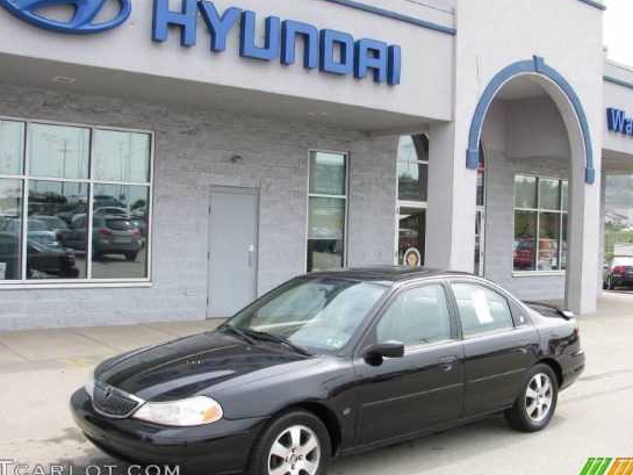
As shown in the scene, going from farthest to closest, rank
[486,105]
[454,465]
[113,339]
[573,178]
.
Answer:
[573,178] → [486,105] → [113,339] → [454,465]

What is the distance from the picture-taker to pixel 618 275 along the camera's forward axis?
30.3 metres

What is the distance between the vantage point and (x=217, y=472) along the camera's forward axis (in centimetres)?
423

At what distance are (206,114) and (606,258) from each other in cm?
6391

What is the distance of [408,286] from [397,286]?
0.37 feet

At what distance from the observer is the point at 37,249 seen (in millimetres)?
10481

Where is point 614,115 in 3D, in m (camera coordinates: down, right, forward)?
(-2.84, 6.95, 16.39)

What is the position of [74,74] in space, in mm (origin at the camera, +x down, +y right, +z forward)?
(-2127, -3159, 9306)

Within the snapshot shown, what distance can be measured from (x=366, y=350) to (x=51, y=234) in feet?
23.3

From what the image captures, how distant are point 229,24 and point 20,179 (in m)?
3.77

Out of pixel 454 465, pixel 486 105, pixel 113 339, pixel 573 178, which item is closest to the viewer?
pixel 454 465

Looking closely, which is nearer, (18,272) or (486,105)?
(18,272)

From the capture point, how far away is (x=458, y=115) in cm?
1235

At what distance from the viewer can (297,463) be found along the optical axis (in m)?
4.55

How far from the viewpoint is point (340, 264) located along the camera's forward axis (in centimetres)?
1404

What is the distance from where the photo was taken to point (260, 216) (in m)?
12.7

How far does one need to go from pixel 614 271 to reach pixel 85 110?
1012 inches

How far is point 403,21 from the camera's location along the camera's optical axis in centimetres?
1174

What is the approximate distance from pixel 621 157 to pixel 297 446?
52.7 feet

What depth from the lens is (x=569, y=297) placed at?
1532 cm

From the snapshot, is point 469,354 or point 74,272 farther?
point 74,272

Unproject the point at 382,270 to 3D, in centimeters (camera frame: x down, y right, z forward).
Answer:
(28, 57, 615)

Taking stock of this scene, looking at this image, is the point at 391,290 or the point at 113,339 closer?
the point at 391,290
